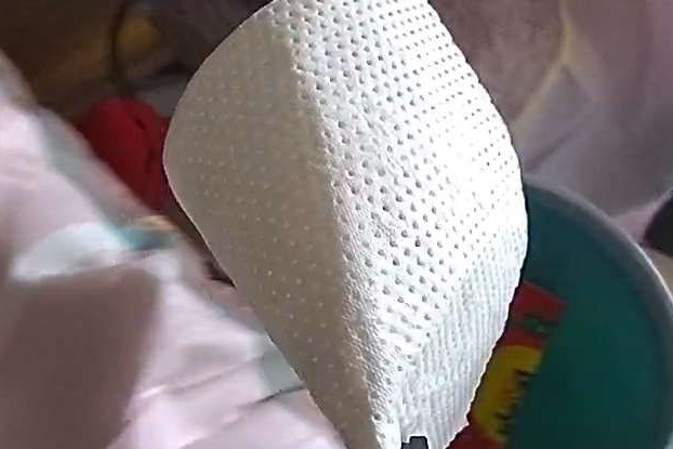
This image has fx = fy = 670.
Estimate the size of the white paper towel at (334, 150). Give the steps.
Physical span ≈ 7.4 cm
Edges: (250, 19), (479, 376)
Span in the image = √((479 - 250)² + (376 - 19)²) = 424 px
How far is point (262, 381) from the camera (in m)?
0.24
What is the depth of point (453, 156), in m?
0.11
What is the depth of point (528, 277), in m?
0.46
